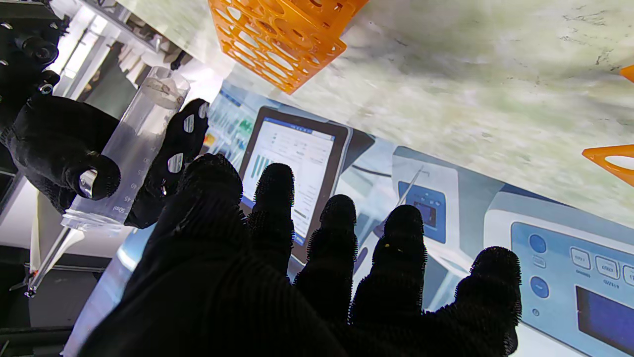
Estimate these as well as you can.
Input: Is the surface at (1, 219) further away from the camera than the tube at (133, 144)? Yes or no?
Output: yes
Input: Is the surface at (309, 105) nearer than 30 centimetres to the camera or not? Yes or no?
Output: no
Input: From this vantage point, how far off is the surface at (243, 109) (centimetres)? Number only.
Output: 104.2
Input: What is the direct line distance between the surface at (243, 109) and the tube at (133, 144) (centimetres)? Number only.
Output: 90.6
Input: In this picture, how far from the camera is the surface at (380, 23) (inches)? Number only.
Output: 8.5
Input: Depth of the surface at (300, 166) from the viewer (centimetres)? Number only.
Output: 81.8
